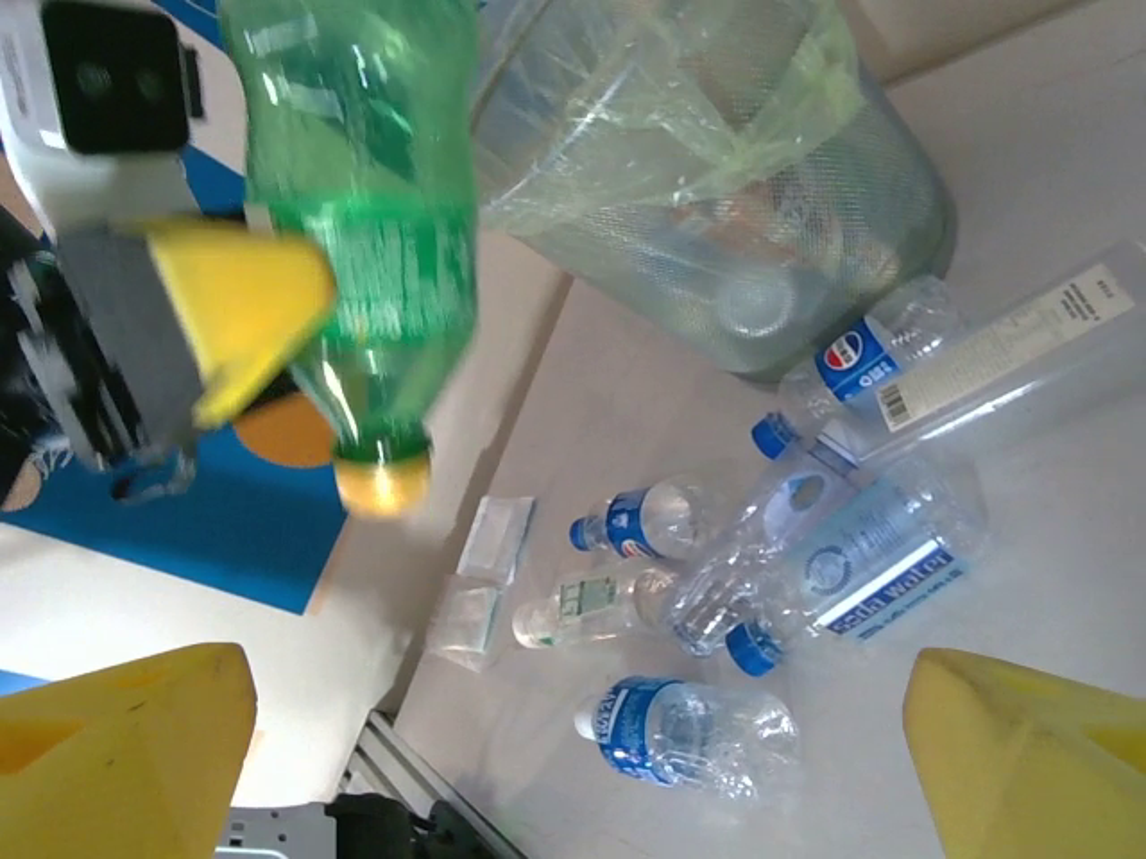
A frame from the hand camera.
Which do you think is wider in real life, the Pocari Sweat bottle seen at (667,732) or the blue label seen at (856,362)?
Pocari Sweat bottle
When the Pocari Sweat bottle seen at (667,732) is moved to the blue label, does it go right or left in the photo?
right
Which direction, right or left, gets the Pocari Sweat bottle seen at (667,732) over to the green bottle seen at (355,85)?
left
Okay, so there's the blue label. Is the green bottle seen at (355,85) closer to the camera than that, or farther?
closer
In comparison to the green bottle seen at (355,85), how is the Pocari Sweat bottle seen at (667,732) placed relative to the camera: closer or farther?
farther
